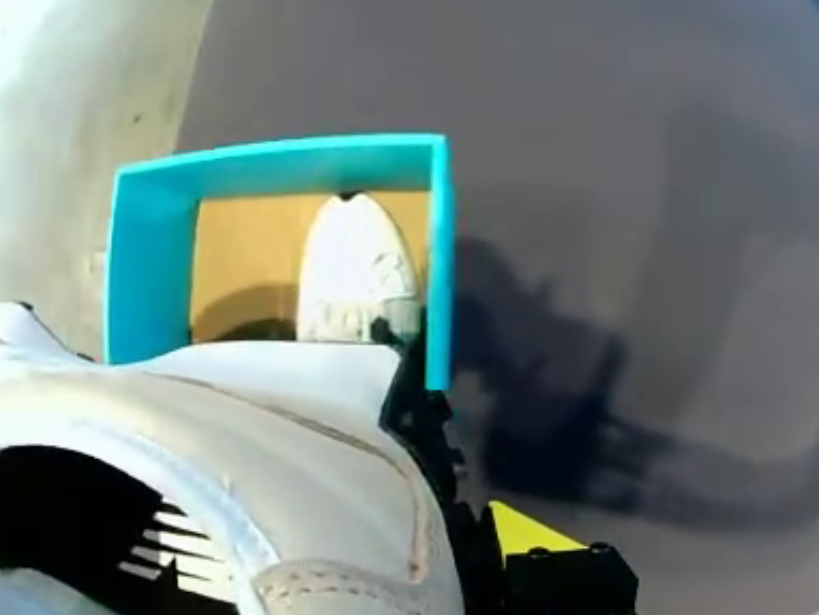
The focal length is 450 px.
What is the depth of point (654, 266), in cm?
44.0
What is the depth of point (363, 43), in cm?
43.6
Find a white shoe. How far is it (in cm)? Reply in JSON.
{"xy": [356, 283], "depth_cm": 36.4}
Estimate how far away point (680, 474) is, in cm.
45.1
